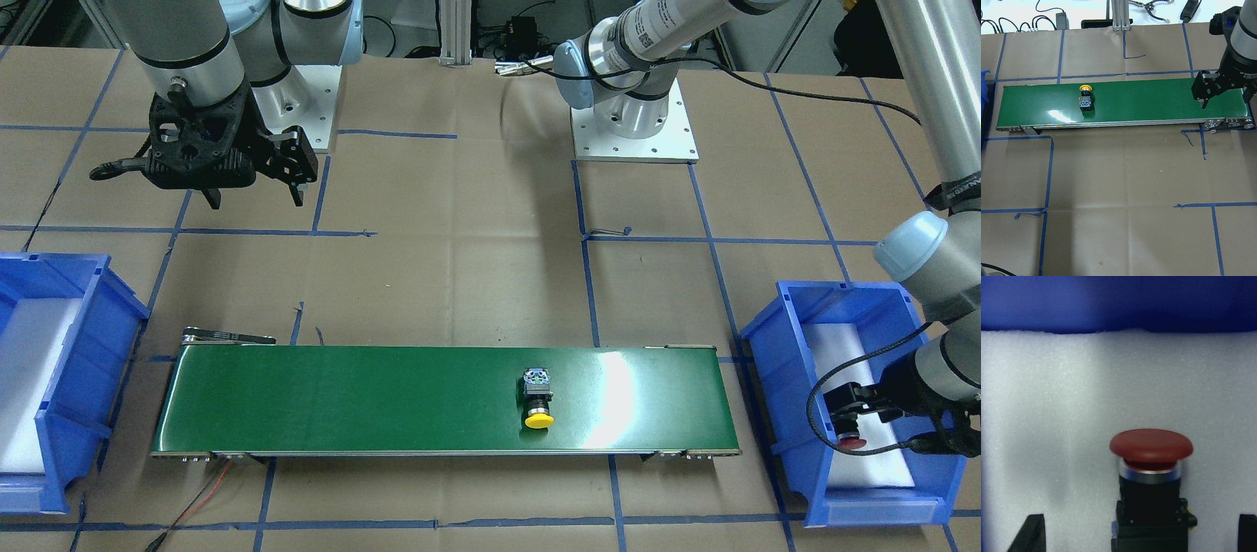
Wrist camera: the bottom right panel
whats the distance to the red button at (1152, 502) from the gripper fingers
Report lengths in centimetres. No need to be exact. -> 2 cm
